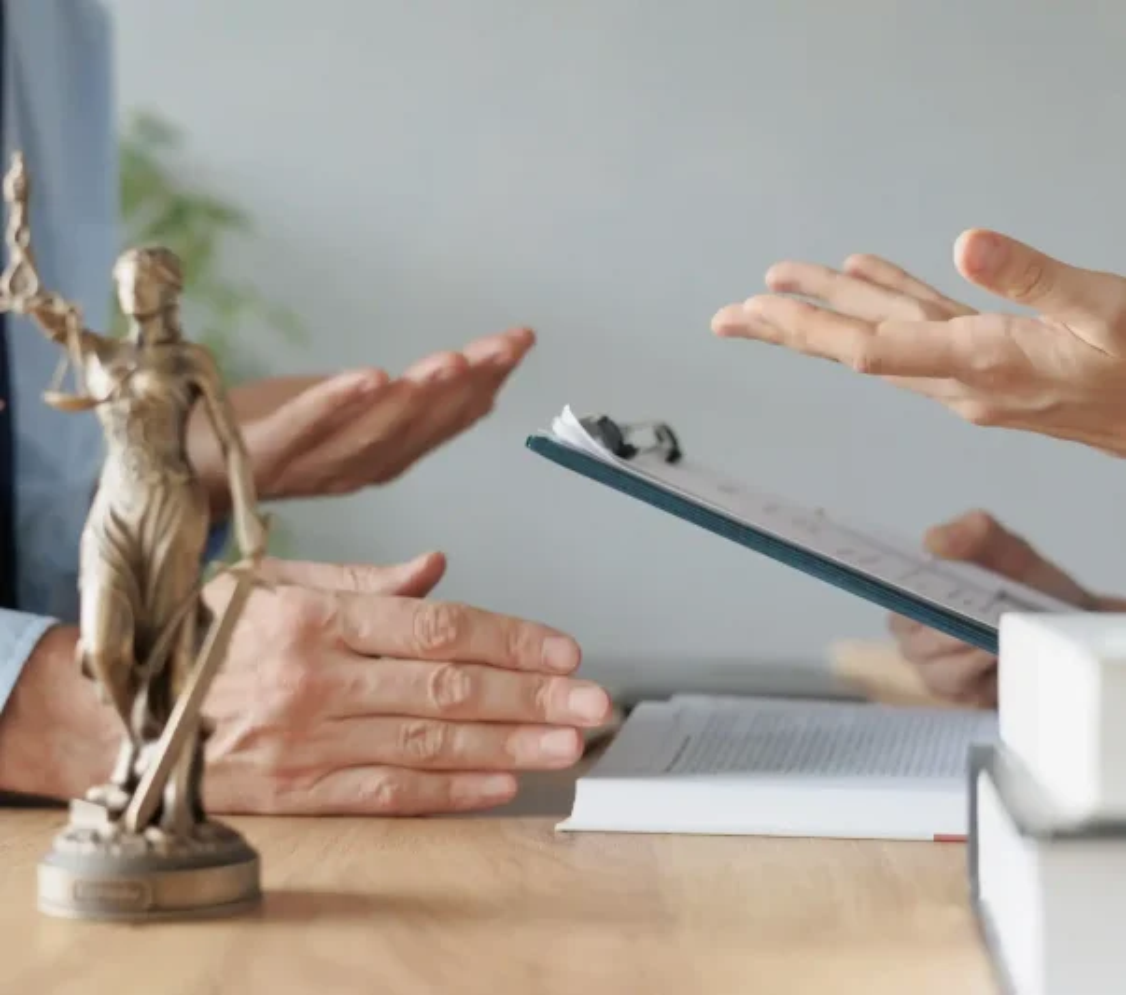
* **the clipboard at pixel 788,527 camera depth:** 112.0 centimeters
